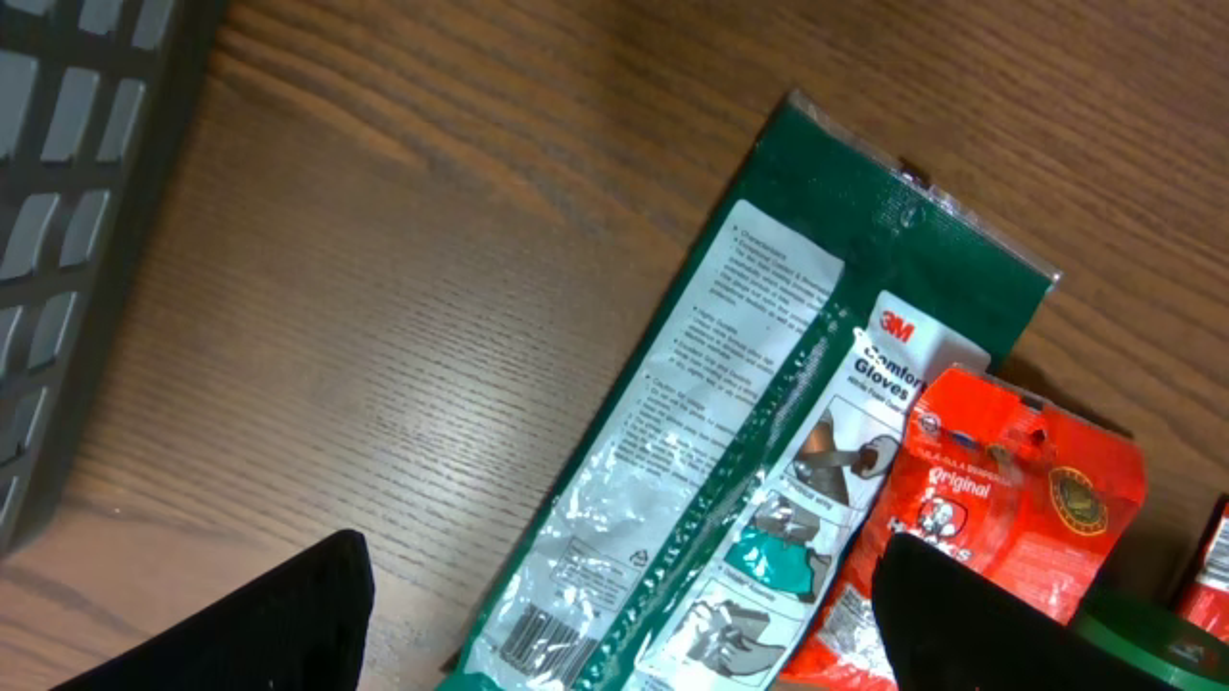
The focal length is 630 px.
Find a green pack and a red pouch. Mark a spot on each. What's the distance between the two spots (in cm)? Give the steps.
Green pack: at (847, 288), depth ≈ 25.4 cm
Red pouch: at (1012, 488), depth ≈ 25.0 cm
Gap in the image plane ≈ 10.4 cm
Depth gap = 25.4 - 25.0 = 0.4 cm
Distance = √(gap in the image plane² + depth gap²) = √(10.4² + 0.4²) = 10.4 cm
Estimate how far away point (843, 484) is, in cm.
26.0
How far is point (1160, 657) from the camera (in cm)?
24.4
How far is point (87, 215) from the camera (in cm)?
19.7
